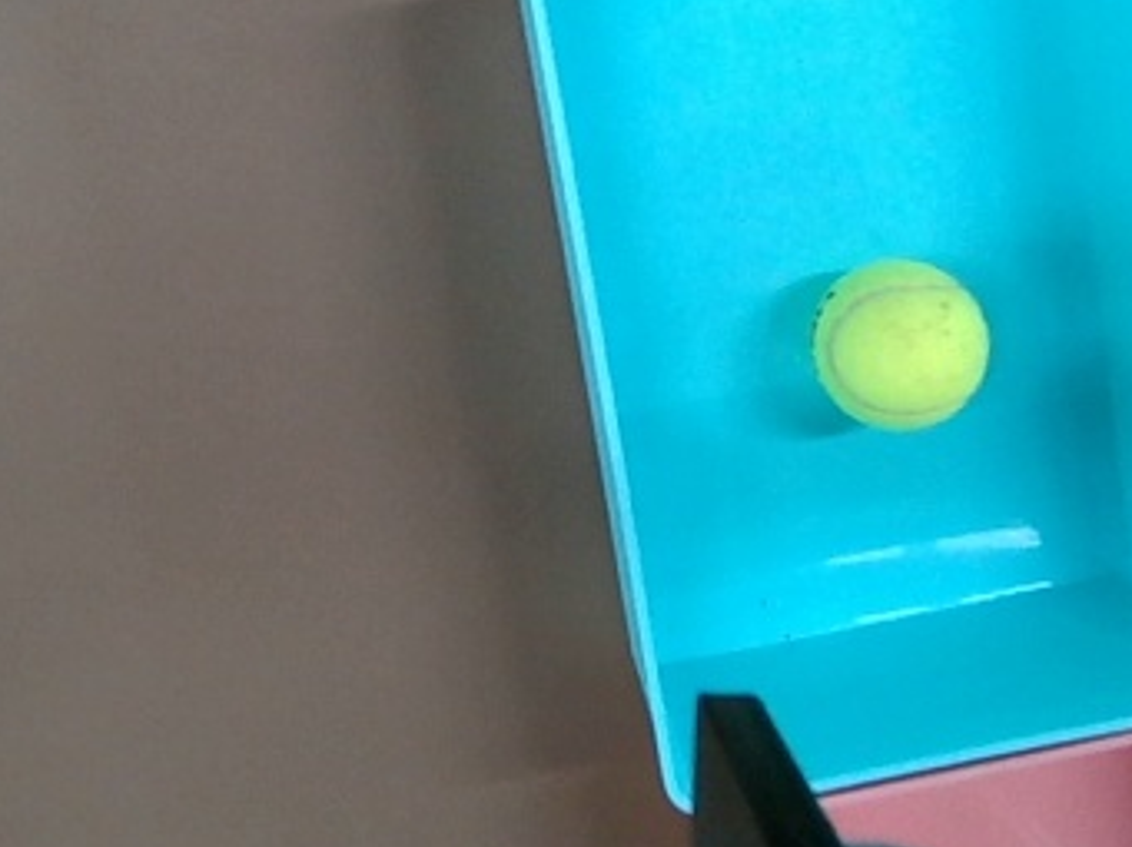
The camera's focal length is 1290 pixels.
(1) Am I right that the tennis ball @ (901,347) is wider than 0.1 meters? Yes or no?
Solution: No.
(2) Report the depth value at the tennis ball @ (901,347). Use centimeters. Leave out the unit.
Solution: 47.5
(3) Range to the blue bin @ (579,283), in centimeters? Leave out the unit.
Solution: 45.0
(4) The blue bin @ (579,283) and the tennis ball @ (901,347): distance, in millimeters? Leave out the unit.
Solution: 128
